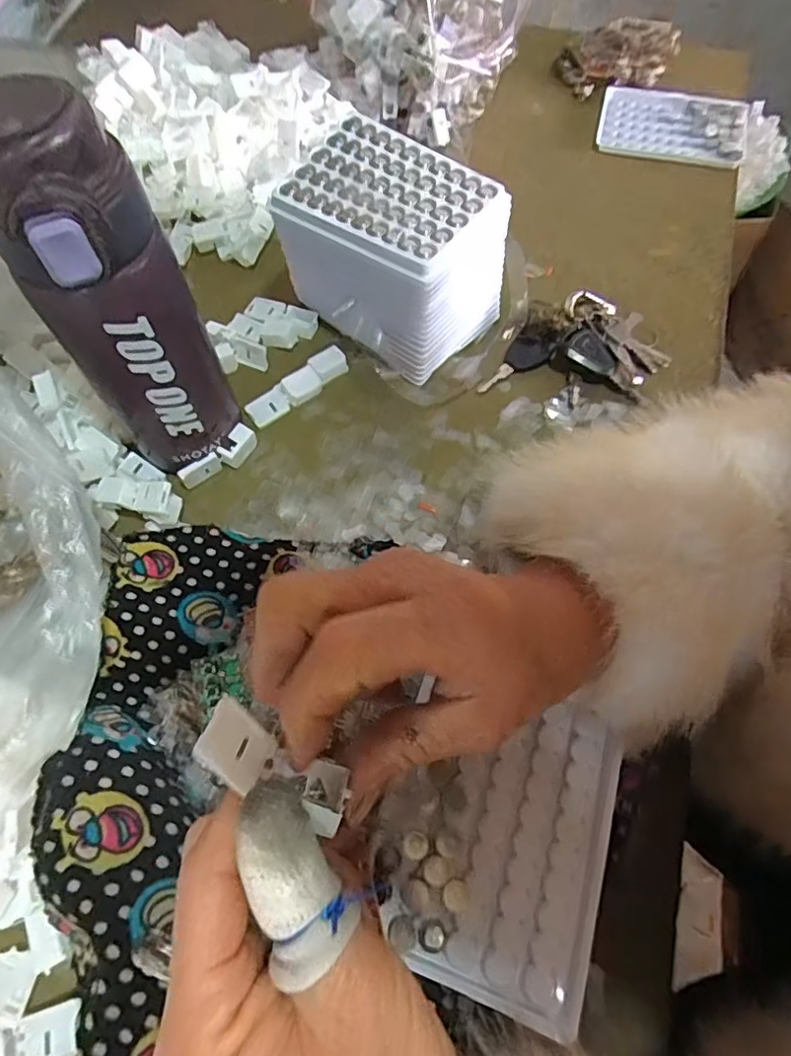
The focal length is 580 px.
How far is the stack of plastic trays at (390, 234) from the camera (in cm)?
39.6
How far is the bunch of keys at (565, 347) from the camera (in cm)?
40.8
